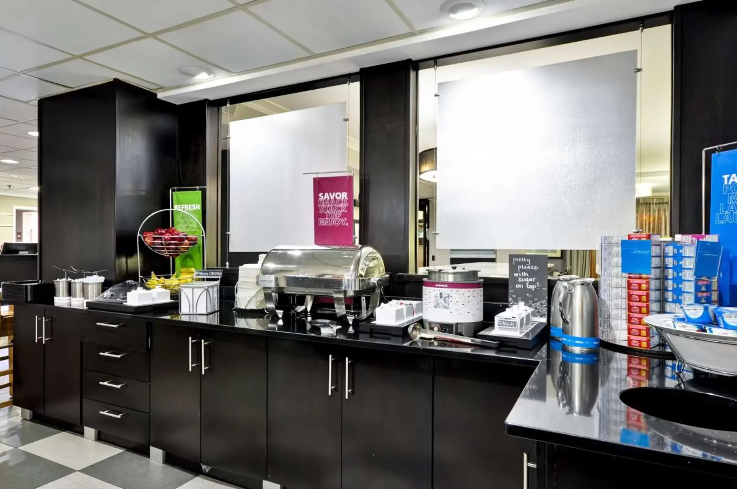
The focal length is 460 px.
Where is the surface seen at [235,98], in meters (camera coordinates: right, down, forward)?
(-1.05, -1.15, 3.64)

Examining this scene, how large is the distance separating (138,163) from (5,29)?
1.11 m

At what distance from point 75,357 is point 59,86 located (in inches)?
83.3

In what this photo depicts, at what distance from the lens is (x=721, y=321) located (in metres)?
1.33

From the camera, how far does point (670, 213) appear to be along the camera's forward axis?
2310mm

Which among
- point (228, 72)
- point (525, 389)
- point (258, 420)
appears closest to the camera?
point (525, 389)

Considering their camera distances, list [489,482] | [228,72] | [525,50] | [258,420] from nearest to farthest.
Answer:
[489,482] → [258,420] → [525,50] → [228,72]

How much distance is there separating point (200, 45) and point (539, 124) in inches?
82.5

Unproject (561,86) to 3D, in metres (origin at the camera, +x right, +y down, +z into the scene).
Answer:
(1.06, -0.86, 2.57)

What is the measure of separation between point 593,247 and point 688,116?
0.76 metres

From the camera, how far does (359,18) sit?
99.6 inches

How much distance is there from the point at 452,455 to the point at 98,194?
10.3 feet

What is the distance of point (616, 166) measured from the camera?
2.44 metres

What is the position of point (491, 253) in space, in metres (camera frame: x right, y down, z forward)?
(0.74, 0.06, 2.77)

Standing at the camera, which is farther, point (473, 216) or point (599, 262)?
point (473, 216)

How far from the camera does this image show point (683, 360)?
127 centimetres

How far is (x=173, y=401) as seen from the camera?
2626 mm

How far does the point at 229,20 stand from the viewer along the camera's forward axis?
8.44 feet

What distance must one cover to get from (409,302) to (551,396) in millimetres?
1265

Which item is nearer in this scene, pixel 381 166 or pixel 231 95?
pixel 381 166

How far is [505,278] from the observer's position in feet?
8.65

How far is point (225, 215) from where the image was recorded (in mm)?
3651

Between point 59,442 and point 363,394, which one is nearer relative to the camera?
point 363,394
